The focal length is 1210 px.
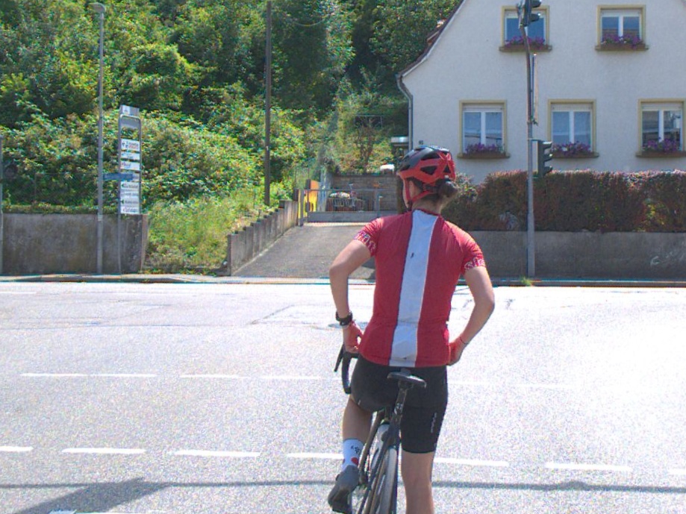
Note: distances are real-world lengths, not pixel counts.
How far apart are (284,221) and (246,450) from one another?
1236 inches

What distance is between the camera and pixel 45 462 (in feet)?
23.7

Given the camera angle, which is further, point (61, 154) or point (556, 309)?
point (61, 154)

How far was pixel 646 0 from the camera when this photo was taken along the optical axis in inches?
1347

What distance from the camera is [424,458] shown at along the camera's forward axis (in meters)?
4.53

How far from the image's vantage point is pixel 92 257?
102 ft

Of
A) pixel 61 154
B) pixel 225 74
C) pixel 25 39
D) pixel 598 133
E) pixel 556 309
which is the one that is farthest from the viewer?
pixel 225 74

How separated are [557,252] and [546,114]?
6542mm

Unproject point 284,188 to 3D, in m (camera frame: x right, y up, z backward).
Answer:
(-2.09, 2.31, -42.65)

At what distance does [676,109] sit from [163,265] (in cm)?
1530

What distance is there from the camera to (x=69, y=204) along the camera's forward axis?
32.9 metres

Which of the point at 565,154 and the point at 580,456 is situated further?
the point at 565,154

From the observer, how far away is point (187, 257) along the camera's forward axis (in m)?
31.1

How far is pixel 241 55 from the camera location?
54787mm

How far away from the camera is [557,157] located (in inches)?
1362

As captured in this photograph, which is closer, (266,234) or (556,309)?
(556,309)

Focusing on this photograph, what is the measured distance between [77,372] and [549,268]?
780 inches

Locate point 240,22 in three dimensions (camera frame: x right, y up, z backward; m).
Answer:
(-4.50, 9.89, -52.97)

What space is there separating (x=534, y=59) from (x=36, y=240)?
529 inches

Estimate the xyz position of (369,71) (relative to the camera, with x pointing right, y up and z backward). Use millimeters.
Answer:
(1471, 9600, -64865)

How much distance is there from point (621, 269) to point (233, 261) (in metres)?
9.70

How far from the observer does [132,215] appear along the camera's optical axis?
31.0 metres

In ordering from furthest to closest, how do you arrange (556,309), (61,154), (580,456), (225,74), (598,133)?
(225,74), (598,133), (61,154), (556,309), (580,456)
